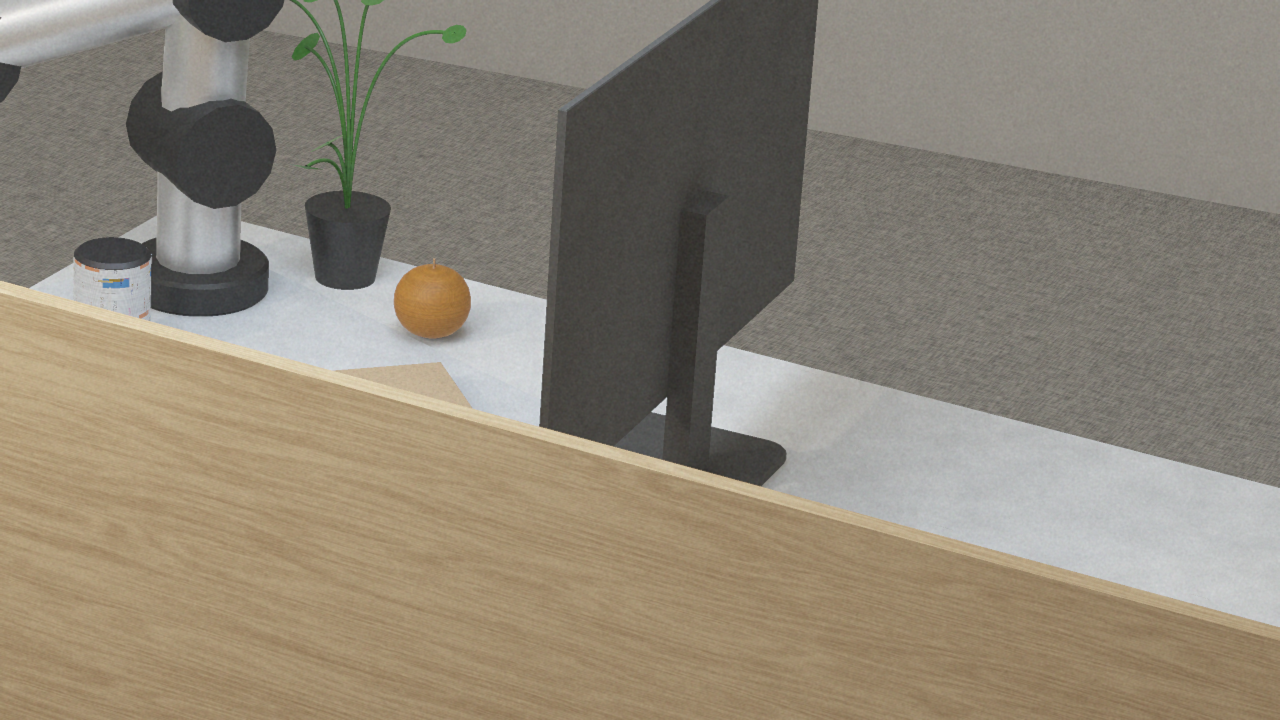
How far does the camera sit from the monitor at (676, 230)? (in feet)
11.8 feet
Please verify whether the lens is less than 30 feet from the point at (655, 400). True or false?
True
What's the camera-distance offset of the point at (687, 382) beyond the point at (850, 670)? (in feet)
2.1 feet
